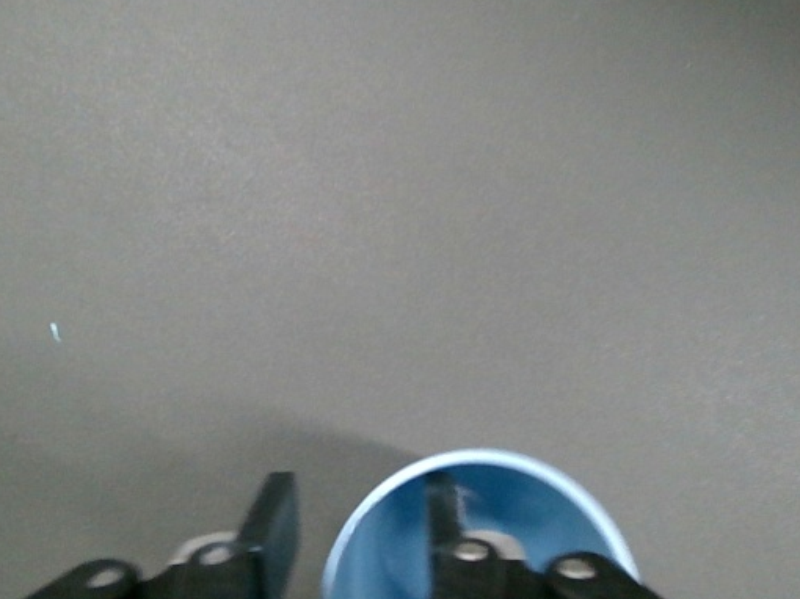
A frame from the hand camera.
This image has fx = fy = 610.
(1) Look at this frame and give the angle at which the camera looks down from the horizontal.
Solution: Roughly 81°.
